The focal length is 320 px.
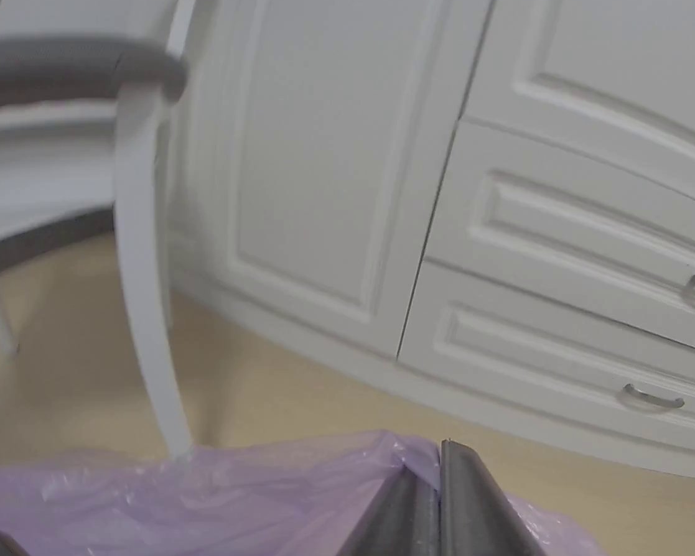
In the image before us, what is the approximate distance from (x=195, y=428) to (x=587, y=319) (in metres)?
0.569

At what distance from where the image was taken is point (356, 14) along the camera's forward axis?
14.19 inches

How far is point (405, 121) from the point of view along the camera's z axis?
37.8cm

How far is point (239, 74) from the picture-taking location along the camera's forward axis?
47.4cm

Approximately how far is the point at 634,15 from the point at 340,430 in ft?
2.224

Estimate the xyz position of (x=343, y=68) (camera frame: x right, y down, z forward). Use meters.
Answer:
(-0.017, -0.278, 0.393)

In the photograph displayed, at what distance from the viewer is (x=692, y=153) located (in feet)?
0.707

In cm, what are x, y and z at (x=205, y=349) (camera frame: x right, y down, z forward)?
(-27.0, 13.0, 59.6)

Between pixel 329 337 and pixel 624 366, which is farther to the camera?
pixel 329 337

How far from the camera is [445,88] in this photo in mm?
341

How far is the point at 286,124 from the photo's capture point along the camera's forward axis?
462 millimetres

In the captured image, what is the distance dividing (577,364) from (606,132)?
312mm

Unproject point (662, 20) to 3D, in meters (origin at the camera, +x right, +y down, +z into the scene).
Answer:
(0.330, -0.304, 0.186)

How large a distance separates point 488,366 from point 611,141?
34.6 centimetres

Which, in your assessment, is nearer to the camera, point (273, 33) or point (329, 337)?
point (273, 33)

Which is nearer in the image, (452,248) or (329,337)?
(452,248)

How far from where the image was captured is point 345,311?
0.520 meters

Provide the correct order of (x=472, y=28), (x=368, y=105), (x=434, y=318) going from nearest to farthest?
(x=472, y=28), (x=368, y=105), (x=434, y=318)

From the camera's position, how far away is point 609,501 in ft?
1.059

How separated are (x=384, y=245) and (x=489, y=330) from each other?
0.626ft

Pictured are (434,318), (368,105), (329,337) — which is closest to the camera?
(368,105)

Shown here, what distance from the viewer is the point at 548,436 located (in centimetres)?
42.8

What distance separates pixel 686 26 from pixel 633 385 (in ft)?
1.600
